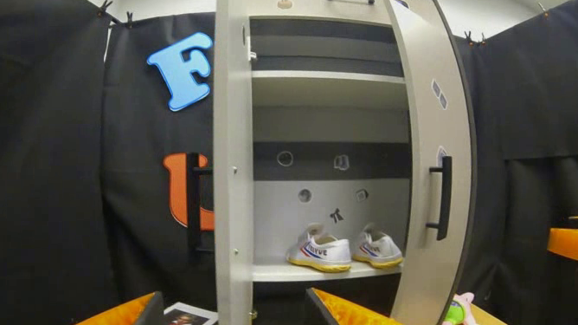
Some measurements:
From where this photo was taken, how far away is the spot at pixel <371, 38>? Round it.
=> 62cm from the camera.
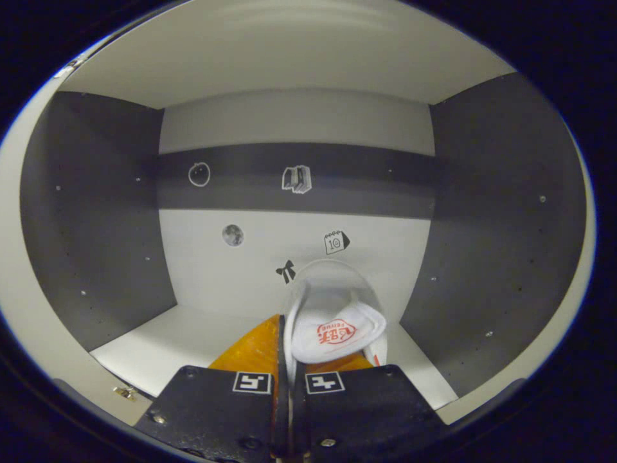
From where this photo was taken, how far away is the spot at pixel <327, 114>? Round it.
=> 27cm from the camera.
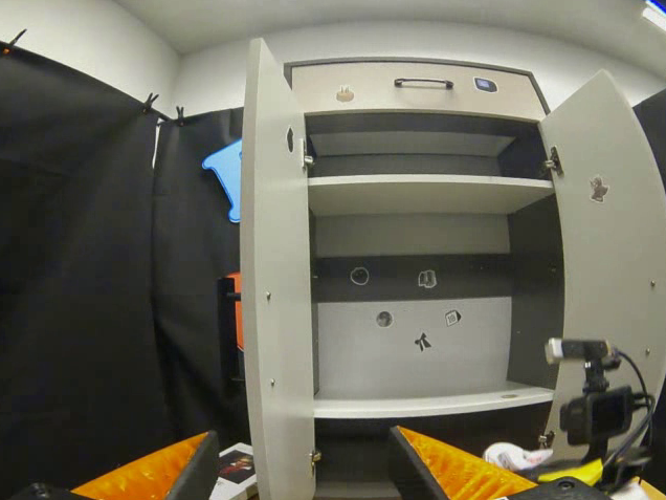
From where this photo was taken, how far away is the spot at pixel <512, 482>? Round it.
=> 8cm from the camera.
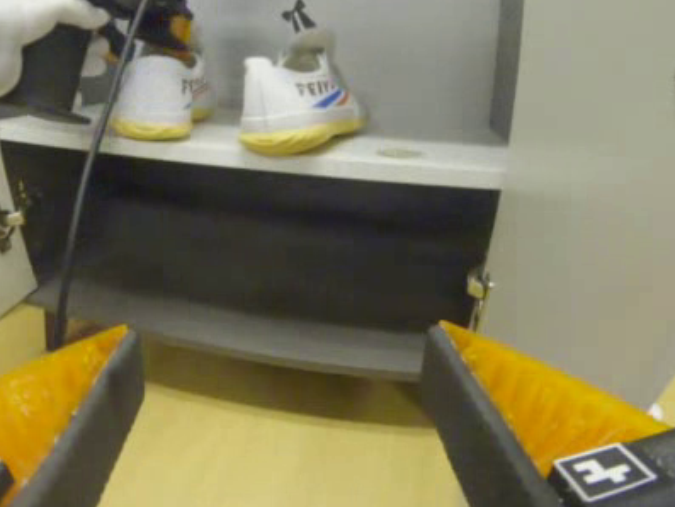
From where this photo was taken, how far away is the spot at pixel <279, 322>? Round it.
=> 53cm from the camera.
